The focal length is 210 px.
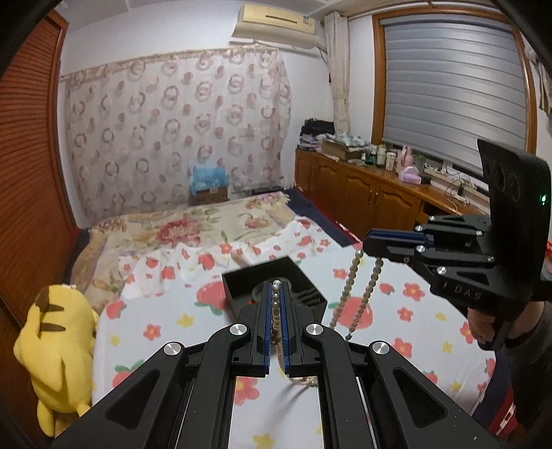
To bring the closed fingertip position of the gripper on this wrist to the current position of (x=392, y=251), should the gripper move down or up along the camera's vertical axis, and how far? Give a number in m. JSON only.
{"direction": "up", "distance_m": 0.022}

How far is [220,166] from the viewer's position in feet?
6.601

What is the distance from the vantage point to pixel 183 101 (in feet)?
5.006

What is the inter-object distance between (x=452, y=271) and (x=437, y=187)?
66.92 inches

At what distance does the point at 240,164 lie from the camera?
6.799 feet

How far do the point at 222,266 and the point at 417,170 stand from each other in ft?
4.600

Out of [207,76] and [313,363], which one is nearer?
[313,363]

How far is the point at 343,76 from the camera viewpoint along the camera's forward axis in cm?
164.7

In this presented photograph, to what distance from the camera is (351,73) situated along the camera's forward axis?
1657 mm

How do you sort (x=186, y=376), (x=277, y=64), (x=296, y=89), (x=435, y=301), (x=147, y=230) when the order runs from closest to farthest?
(x=186, y=376)
(x=435, y=301)
(x=147, y=230)
(x=277, y=64)
(x=296, y=89)

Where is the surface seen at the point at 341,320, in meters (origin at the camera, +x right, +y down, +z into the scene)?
(0.111, 0.146, 0.332)

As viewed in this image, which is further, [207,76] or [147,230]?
[207,76]

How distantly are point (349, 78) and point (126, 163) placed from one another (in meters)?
2.383

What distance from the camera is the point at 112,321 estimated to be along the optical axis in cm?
28.8

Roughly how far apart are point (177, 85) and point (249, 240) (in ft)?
5.301

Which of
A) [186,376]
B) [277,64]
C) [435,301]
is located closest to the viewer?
[186,376]

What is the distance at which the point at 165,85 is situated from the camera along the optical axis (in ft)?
4.462

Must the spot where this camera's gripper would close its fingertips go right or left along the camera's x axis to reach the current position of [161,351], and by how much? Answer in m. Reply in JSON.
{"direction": "left", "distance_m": 0.043}

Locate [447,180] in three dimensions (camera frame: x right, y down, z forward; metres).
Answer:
(1.301, -0.412, 1.178)

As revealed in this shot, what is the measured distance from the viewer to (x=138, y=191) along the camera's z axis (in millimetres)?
1709

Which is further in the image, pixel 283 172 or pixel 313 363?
pixel 283 172

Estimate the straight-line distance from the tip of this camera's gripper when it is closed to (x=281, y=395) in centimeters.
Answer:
20.0

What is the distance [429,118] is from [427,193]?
2.406 feet

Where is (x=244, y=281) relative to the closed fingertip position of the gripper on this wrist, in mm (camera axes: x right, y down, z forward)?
(-56, 48, 239)

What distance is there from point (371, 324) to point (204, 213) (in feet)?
3.855

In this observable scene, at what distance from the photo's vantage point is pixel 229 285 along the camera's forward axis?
1.172 feet

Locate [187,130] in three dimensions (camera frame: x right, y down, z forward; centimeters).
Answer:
(-82.7, -97.6, 168.5)
